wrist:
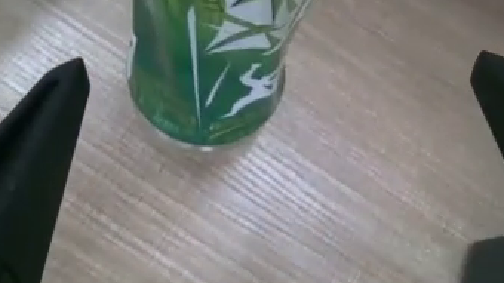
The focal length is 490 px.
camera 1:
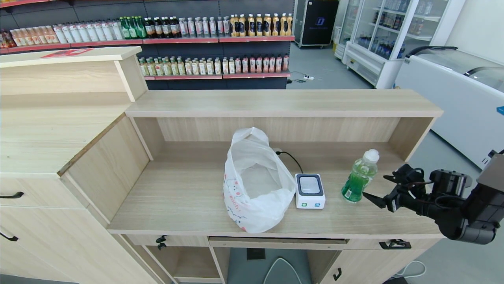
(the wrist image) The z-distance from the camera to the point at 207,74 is 0.149 m.
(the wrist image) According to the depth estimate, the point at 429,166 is 0.253 m from the camera.
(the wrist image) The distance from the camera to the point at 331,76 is 0.255 m.
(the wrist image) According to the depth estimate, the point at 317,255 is 0.229 m from the camera.
